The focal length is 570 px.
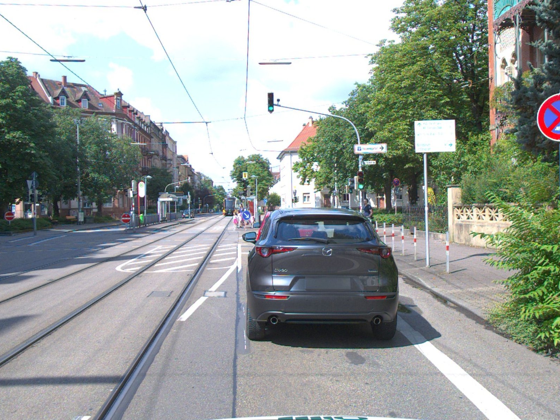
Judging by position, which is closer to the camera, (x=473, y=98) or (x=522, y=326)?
(x=522, y=326)

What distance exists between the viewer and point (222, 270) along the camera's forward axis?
14.1m

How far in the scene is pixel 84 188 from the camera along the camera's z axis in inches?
2603

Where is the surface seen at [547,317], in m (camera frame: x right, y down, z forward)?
(3.15, 1.21, 6.60)

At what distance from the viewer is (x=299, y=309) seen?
19.9ft

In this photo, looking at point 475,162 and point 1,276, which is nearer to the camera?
point 1,276

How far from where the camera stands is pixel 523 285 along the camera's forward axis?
6.76 meters

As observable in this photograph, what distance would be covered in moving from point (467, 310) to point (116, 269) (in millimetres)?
9250

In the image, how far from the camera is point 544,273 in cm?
647

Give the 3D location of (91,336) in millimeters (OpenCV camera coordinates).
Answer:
(-2307, 1473, 6987)

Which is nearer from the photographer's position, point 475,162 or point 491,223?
point 491,223

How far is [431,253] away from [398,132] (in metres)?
16.5

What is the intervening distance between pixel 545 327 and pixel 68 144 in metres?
55.7

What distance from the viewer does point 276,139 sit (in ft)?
199

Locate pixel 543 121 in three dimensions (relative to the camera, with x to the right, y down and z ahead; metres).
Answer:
(3.48, -1.12, 7.39)

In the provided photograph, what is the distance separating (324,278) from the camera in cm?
620

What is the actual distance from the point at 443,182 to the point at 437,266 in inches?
357

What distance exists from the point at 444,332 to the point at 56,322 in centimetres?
526

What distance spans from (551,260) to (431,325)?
182cm

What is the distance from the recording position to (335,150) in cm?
4514

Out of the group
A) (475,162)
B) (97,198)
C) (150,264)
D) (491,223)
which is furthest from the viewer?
(97,198)

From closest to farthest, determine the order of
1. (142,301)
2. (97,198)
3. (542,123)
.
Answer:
1. (542,123)
2. (142,301)
3. (97,198)

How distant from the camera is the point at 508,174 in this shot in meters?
17.7
